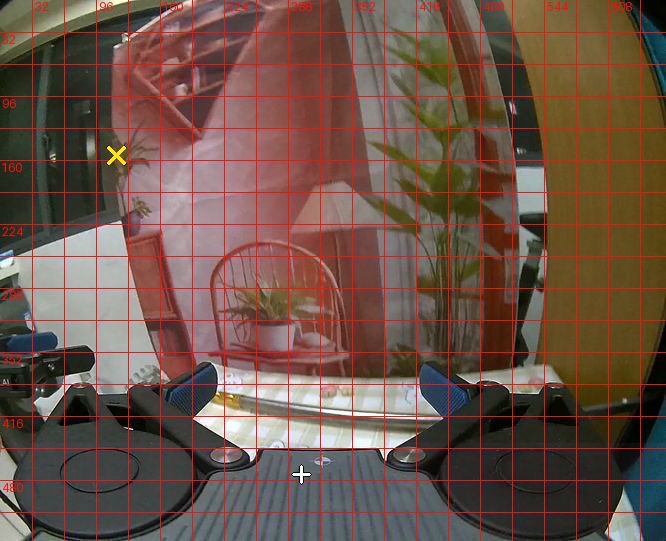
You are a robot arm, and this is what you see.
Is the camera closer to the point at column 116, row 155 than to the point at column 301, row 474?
No.
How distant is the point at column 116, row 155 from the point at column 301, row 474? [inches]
47.0
